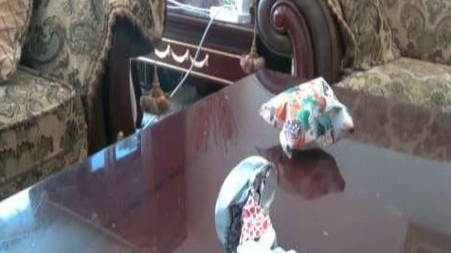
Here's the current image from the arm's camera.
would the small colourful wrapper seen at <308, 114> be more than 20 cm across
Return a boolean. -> False
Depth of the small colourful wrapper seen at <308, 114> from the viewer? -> 36.5 cm.
